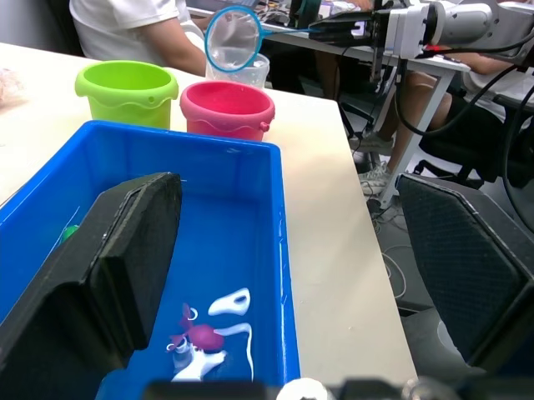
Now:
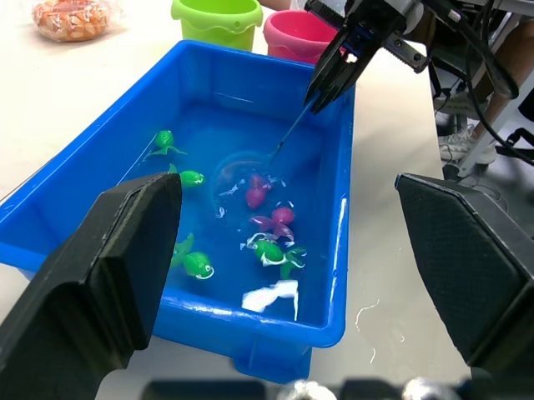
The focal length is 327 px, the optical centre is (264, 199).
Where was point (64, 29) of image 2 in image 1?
out of view
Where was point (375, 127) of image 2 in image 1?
[303, 188]
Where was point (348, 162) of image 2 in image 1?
[284, 250]
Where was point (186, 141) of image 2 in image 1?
hidden
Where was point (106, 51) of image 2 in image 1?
out of view
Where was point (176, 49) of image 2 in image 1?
[82, 132]
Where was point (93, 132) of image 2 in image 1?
out of view
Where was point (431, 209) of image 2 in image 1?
on the gripper
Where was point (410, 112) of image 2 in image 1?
[333, 168]
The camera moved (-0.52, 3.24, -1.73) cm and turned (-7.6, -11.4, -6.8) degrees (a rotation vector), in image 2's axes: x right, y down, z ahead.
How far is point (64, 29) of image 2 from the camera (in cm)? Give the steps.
Match in image 1: out of view, so can't triangulate
Depth ≈ 44.1 cm
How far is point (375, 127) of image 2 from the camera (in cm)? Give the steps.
Match in image 1: (303, 188)
Lens distortion: small
Without the rotation = (303, 188) rotated by (7.6, 11.4, 6.8) degrees = (376, 152)
Shift in y = 152 - 127 = 25 px
Pixels from centre = 152 - 199 = -47 px
Depth = (focal length × move down - pixels from centre × move ahead) / shift = (327 × 3.24 - (-47) × (-1.73)) / 25 = (1059.48 - 81.31) / 25 = 978.17 / 25 = 39.1 cm
